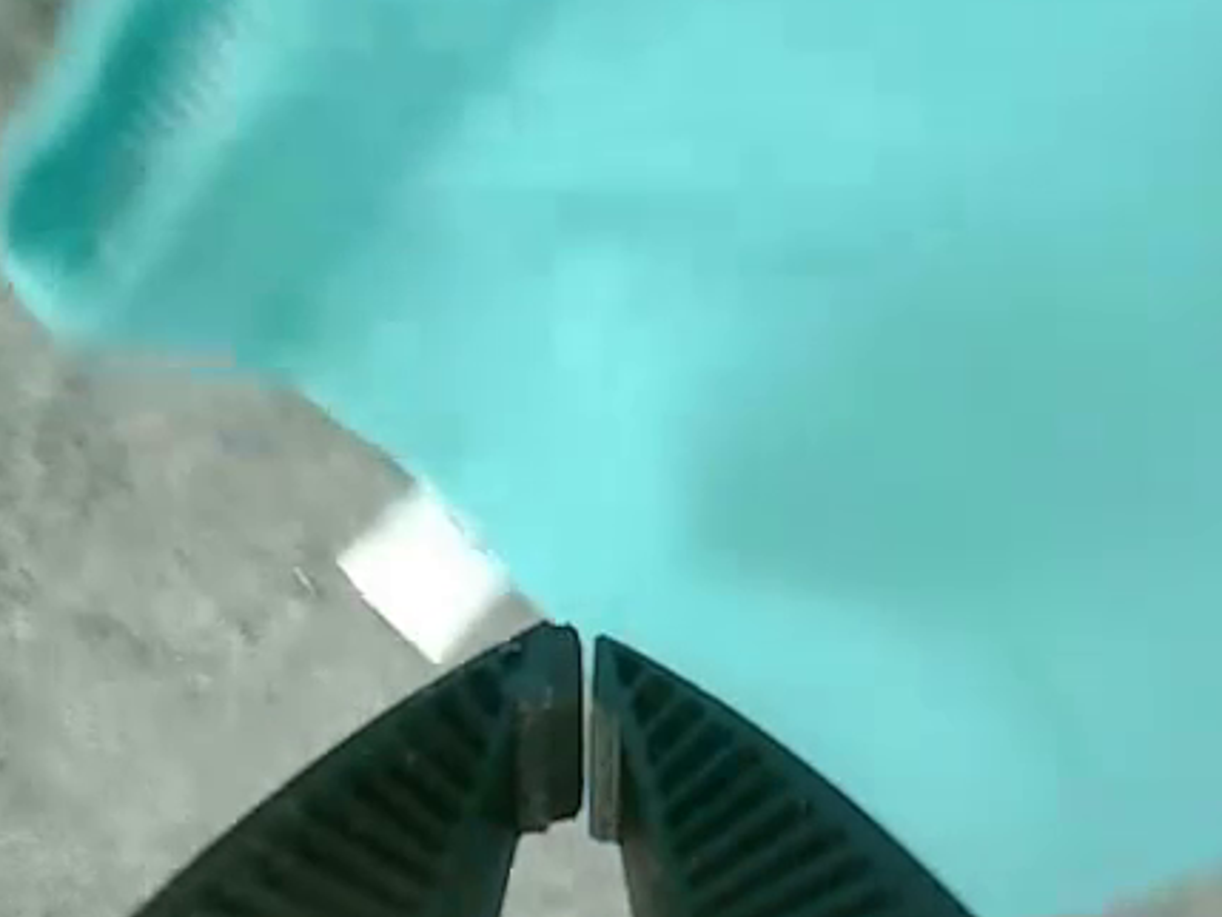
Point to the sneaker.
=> not in frame
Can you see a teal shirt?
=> yes
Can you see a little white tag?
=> yes
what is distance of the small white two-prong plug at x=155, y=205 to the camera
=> small white two-prong plug not visible
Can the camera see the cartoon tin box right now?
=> no
